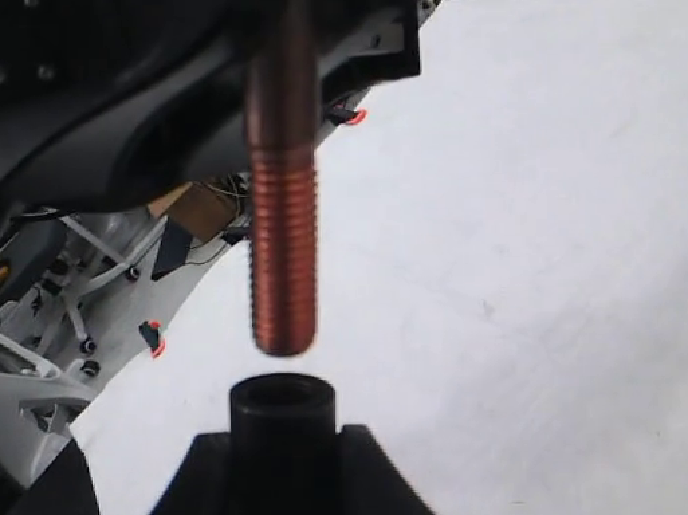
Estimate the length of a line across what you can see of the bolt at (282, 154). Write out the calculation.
True span ≈ 4.5 cm
Endpoints: (282, 20), (282, 356)
Span in the image = 356 − 20 = 336 px
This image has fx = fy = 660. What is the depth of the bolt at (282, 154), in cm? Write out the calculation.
Depth = focal length × true span / span in the image = 660 × 4.5 / 336 = 8.8 cm
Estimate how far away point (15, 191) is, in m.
0.115
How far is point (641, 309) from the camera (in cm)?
33.1
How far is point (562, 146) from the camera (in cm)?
44.2
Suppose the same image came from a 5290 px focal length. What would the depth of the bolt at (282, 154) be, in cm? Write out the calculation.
Depth = focal length × true span / span in the image = 5290 × 4.5 / 336 = 70.8 cm
